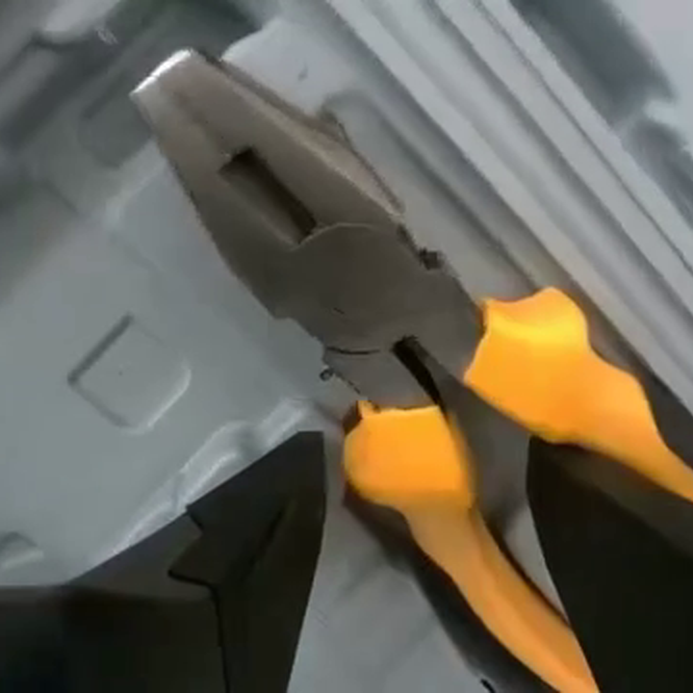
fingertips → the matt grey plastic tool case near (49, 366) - 0.07 metres
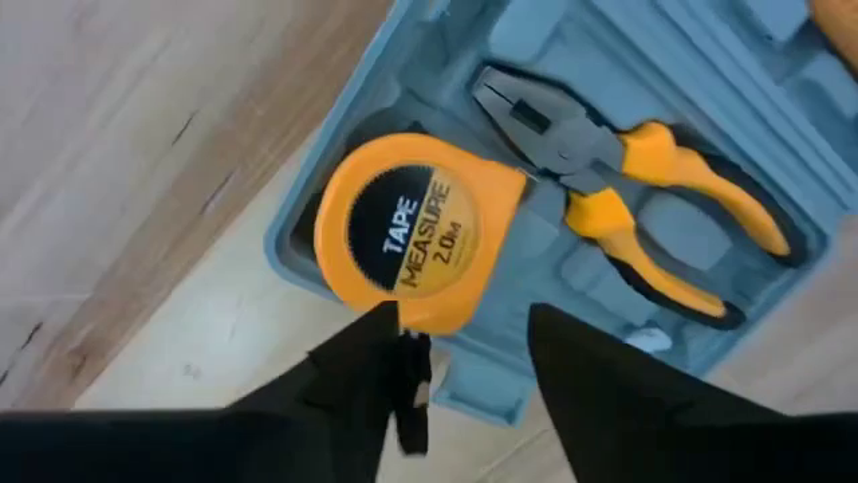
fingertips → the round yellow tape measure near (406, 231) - 0.04 metres
